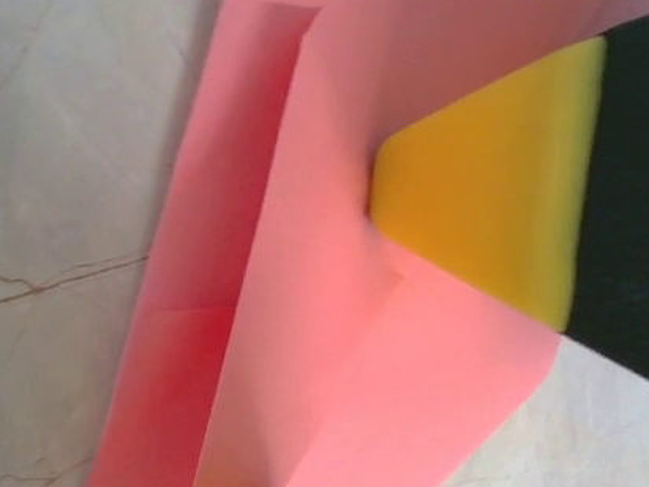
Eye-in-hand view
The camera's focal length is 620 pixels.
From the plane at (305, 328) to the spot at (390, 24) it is 5 centimeters.
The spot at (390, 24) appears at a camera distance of 10 centimeters.
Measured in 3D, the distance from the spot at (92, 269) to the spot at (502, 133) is 6 centimeters.
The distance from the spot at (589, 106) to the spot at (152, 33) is 5 centimeters.
